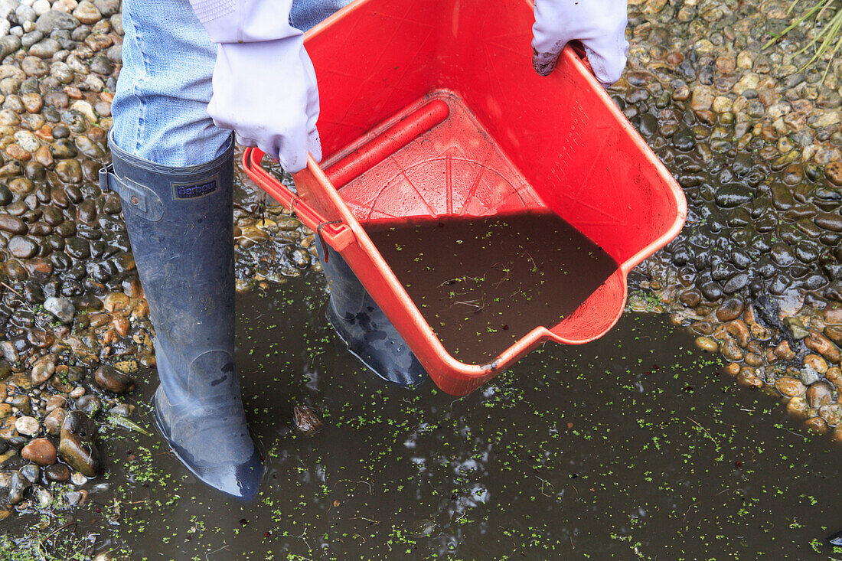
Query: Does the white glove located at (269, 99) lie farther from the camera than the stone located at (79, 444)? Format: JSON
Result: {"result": false}
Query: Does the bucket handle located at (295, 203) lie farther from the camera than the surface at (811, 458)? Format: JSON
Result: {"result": false}
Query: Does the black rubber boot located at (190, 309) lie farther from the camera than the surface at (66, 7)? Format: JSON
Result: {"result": false}
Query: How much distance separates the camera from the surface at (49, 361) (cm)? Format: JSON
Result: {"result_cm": 124.6}
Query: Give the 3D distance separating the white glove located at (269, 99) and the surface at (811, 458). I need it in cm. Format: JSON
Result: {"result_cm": 78.1}
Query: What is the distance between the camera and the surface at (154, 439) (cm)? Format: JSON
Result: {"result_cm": 121.3}
